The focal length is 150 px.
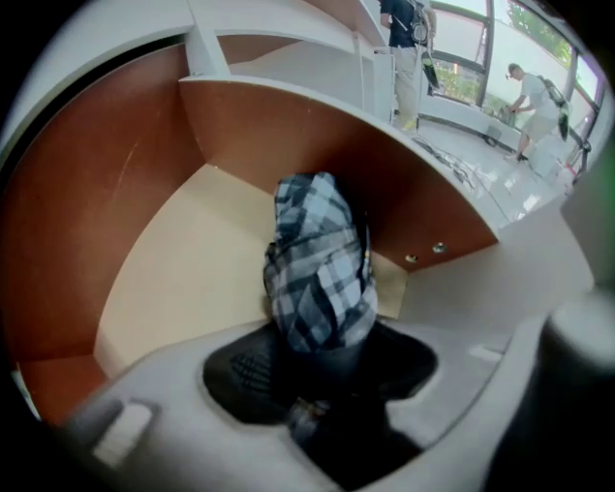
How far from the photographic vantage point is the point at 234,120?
87 mm

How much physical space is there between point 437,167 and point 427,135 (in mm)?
1967

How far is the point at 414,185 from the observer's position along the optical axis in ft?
0.237

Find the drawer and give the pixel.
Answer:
(89,222)

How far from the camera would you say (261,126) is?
85 millimetres

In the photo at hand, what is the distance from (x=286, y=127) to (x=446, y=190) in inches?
4.23

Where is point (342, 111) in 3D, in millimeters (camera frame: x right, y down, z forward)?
(17, -69, 58)

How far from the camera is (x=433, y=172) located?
0.059 m

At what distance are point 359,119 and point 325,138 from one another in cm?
2.4

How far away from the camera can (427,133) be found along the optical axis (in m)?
1.084

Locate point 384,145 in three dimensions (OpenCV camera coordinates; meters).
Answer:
(0.041, -0.054, 0.063)

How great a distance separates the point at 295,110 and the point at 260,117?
30 millimetres

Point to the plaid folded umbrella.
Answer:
(317, 265)

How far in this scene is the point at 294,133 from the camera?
8.1 centimetres

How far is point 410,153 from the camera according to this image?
59 millimetres

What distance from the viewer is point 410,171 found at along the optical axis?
0.220ft
